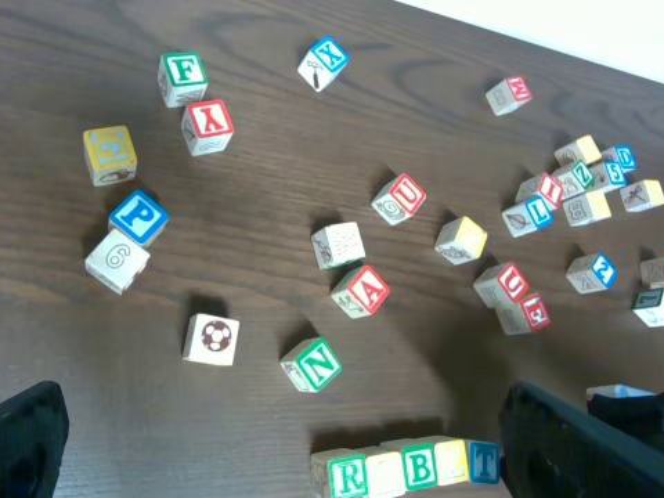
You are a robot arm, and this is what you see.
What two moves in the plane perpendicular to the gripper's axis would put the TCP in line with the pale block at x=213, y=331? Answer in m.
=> left by 0.045 m; down by 0.112 m
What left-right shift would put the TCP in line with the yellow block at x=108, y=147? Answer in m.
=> left by 0.119 m
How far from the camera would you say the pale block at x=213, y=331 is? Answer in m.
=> about 0.305 m
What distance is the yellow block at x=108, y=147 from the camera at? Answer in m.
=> about 0.311 m
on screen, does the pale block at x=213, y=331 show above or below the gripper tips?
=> above
